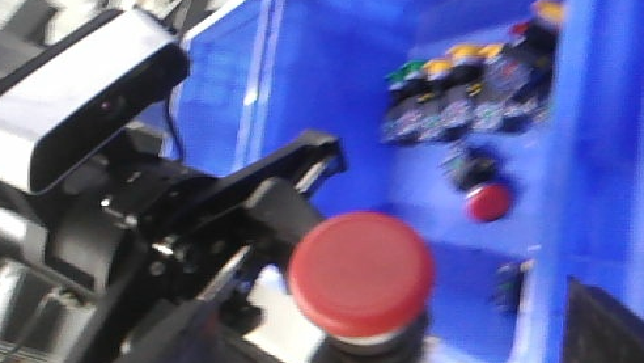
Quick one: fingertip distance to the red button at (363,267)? The gap is 51 millimeters.
